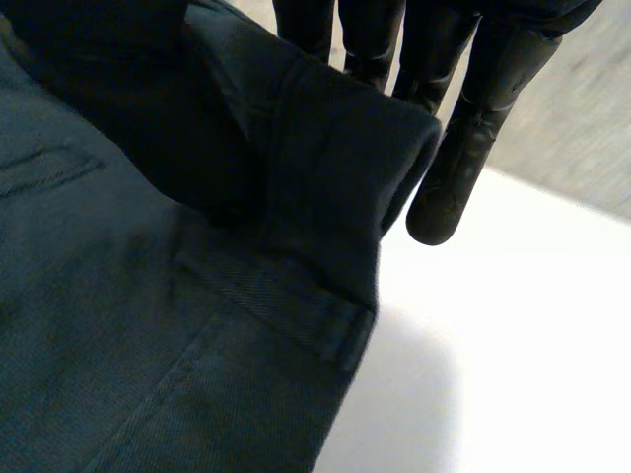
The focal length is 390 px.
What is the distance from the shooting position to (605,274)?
33.1cm

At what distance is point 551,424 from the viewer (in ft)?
0.561

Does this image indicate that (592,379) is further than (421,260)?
No

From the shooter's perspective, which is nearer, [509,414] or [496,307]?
[509,414]

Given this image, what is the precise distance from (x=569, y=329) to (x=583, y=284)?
8.6 centimetres

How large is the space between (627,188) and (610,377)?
12.95 inches

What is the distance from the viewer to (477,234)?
1.119 ft

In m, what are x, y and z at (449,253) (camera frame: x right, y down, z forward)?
(0.103, 0.015, 0.293)

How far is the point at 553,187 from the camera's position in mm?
484

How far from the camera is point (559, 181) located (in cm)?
47.7

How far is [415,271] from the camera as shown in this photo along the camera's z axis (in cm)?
25.8

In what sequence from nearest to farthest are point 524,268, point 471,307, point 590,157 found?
point 471,307 < point 524,268 < point 590,157

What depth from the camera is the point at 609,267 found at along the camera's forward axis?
349 mm

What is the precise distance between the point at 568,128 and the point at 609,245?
5.79 inches

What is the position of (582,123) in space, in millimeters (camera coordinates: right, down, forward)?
(315, -128, 449)

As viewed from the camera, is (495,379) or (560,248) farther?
(560,248)

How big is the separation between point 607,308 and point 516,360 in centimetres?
12.8

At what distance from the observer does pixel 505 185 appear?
51.4 cm

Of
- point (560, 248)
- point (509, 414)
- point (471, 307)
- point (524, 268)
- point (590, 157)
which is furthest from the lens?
point (590, 157)

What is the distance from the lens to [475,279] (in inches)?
10.47

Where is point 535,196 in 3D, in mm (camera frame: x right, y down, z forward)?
(288, -47, 498)

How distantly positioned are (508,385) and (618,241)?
14.01 inches

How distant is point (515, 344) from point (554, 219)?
299mm
